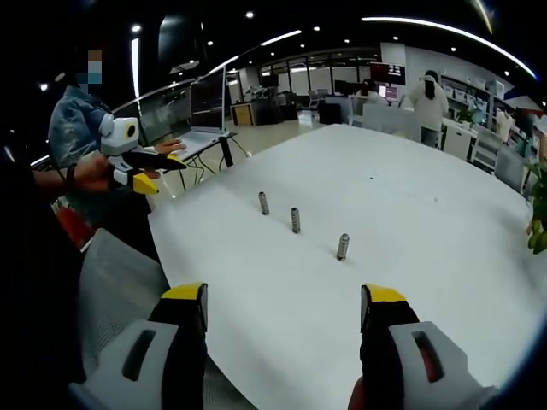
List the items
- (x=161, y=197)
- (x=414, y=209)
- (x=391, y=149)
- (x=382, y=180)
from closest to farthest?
(x=414, y=209), (x=382, y=180), (x=391, y=149), (x=161, y=197)

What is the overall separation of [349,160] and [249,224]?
43.8 cm

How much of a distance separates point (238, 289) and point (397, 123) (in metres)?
1.335

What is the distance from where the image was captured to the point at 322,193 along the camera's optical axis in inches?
18.38

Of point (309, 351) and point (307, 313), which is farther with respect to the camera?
point (307, 313)

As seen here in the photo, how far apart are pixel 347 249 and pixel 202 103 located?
2.345ft

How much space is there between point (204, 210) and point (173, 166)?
0.624 feet

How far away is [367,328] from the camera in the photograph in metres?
0.063

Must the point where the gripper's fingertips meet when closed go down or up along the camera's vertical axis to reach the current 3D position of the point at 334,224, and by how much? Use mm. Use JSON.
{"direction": "up", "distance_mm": 29}

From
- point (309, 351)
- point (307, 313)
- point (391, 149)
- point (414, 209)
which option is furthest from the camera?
point (391, 149)

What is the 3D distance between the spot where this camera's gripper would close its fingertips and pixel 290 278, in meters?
0.170

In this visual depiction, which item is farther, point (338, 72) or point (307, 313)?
point (338, 72)

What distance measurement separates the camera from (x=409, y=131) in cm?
93.7

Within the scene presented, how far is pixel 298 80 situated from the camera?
4.875m

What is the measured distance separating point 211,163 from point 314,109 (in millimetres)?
3674

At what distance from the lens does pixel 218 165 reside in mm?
2901

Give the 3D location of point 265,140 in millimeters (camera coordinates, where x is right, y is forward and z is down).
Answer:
(-316, 3548, -1414)

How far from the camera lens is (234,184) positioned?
0.571 meters

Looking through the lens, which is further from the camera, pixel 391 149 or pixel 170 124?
pixel 170 124

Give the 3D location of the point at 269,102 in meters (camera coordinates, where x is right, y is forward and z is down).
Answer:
(-0.318, 4.574, -3.086)

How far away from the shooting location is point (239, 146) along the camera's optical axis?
3471 mm

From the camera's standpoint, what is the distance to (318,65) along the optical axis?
4.468 meters

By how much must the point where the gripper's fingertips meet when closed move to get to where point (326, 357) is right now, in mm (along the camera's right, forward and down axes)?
(57, 48, 135)

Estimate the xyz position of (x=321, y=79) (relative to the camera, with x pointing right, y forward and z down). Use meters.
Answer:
(1.338, 4.682, -4.235)

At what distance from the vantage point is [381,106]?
0.982 m

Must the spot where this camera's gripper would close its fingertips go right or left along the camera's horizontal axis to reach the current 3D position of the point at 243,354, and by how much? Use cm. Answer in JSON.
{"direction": "left", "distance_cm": 5.7}

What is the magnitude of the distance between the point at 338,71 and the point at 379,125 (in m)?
5.318
